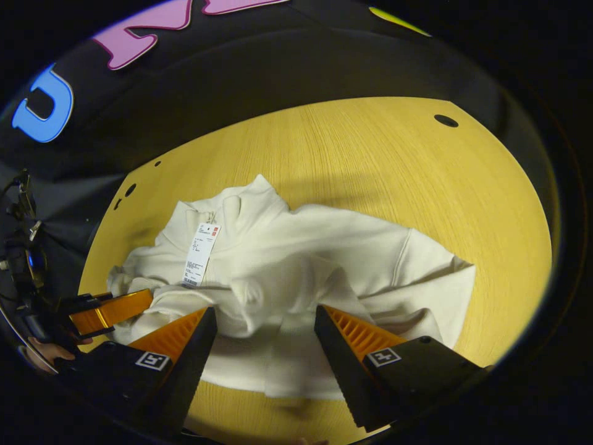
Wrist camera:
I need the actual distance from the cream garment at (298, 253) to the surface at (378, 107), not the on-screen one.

Approx. 40.0 cm

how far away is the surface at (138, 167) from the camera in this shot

Approx. 48.7 cm

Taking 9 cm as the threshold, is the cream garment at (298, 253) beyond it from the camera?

Yes

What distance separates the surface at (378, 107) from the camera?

Approx. 34.3 cm

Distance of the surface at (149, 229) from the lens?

Approx. 30.9 cm

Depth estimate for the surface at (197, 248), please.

Approx. 24.0 cm

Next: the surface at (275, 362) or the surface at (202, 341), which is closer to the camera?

The surface at (202, 341)

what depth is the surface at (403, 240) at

Approx. 17.7 cm

